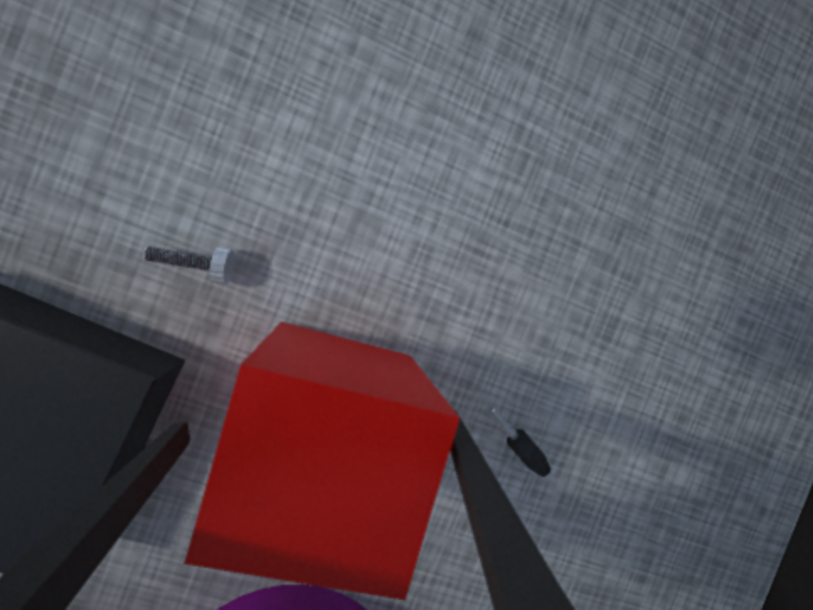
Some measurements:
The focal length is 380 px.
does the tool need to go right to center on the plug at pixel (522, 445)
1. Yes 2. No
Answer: 1. Yes
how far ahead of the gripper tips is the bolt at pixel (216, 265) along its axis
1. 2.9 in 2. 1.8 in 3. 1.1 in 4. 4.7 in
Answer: 3. 1.1 in
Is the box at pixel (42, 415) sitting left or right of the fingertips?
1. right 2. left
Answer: 2. left
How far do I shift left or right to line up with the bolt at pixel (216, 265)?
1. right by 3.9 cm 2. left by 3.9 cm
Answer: 2. left by 3.9 cm
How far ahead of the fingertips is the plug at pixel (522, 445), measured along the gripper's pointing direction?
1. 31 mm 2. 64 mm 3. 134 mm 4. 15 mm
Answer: 1. 31 mm
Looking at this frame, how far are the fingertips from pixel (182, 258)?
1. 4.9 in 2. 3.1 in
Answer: 2. 3.1 in
